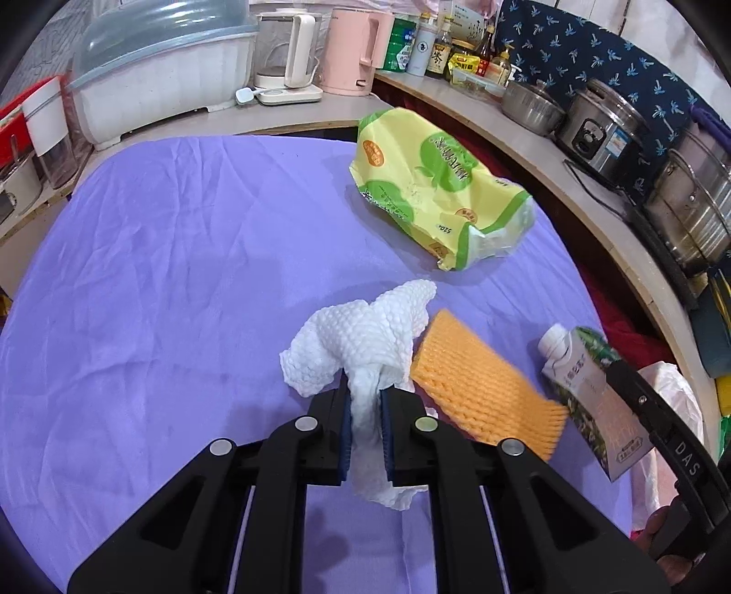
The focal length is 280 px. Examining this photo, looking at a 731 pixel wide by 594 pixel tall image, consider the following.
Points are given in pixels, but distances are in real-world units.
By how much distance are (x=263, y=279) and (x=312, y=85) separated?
22.47 inches

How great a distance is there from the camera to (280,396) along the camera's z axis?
0.491 ft

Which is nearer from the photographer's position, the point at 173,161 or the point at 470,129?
the point at 173,161

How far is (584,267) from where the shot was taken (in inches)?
17.21

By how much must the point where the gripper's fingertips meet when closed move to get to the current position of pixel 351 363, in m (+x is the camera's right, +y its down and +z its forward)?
(-0.006, -0.007, -0.016)

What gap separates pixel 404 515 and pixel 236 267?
0.20m

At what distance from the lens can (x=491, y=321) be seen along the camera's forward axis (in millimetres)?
215

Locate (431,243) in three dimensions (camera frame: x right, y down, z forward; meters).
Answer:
(0.052, -0.042, 0.218)

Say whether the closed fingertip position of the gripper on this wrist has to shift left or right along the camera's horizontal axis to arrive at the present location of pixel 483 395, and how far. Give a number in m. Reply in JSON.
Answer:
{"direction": "right", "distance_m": 0.068}

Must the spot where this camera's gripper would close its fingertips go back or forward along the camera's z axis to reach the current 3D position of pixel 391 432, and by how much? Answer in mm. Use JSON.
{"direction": "back", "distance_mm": 54}

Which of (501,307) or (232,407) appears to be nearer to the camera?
(232,407)

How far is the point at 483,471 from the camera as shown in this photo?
0.203 ft

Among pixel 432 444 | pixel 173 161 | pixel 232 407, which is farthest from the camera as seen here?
pixel 173 161

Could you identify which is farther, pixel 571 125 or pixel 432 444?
pixel 571 125

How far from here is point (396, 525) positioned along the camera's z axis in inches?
4.65

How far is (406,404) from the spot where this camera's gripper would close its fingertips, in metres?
0.04

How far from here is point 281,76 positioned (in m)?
0.44

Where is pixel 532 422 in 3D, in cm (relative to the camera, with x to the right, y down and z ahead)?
(10.8, 8.2, 14.7)

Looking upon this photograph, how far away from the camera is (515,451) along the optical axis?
61 mm

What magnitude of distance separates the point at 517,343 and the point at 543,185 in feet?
1.16

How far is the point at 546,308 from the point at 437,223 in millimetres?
145

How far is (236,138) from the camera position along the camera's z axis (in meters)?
0.29

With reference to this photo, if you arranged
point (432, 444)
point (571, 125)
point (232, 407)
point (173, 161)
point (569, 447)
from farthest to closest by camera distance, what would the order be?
point (571, 125), point (173, 161), point (569, 447), point (232, 407), point (432, 444)

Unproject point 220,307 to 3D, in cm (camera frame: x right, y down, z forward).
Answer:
(-9.8, 0.8, 17.1)

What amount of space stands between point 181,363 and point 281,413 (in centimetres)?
7.1

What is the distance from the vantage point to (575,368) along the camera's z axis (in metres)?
0.16

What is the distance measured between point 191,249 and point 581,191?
2.034 ft
